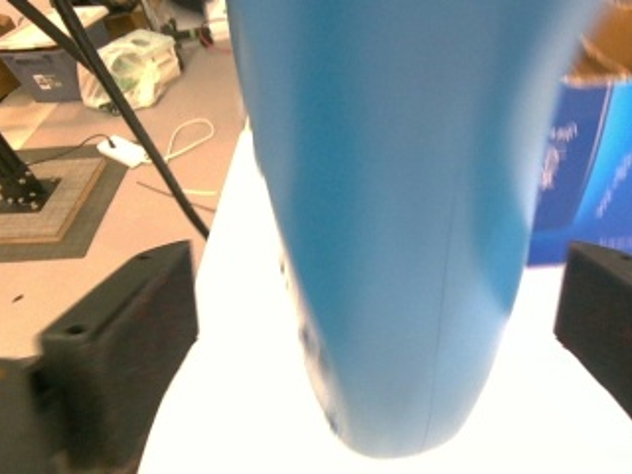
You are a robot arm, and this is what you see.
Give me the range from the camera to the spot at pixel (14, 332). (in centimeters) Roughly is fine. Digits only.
122
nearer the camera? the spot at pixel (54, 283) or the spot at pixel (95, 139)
spot at pixel (54, 283)
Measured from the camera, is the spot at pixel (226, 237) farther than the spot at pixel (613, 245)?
yes
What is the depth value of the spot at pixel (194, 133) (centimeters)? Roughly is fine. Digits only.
177
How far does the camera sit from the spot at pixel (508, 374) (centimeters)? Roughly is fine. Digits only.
28
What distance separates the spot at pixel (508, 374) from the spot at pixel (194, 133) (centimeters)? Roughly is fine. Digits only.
170
